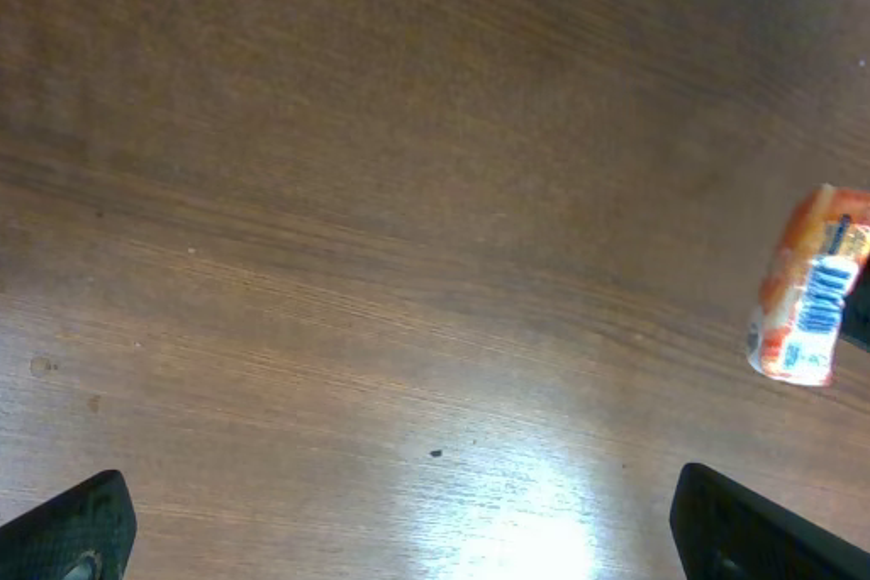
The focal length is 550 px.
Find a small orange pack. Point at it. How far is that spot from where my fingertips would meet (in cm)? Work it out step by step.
Where the fingertips would meet: pixel (401, 497), depth ≈ 9.5 cm
Small orange pack: pixel (843, 217), depth ≈ 19.9 cm
Forward = object depth - fingertip depth = 19.9 - 9.5 = 10.4 cm
Right of the fingertips ≈ 16.0 cm
Down from the fingertips ≈ -6.5 cm
Straight-line distance = sqrt(forward^2 + right^2 + down^2) = sqrt(10.4^2 + 16.0^2 + (-6.5)^2) = 20.2 cm
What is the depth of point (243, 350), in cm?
33.5
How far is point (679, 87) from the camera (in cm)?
36.0
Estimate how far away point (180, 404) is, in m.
0.334
